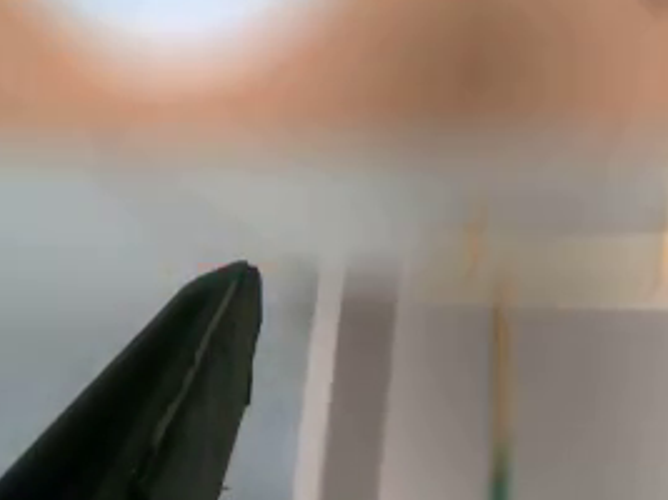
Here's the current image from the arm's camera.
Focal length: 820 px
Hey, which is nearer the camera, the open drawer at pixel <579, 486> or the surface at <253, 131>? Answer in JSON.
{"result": "surface at <253, 131>"}
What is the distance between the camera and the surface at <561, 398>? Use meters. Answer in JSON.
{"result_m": 0.63}
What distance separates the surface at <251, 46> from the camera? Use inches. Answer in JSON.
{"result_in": 13}
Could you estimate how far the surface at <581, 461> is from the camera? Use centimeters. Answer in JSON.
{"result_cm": 61}
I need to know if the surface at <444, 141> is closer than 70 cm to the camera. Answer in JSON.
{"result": true}
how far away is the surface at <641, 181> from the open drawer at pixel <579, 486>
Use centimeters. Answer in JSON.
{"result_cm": 41}
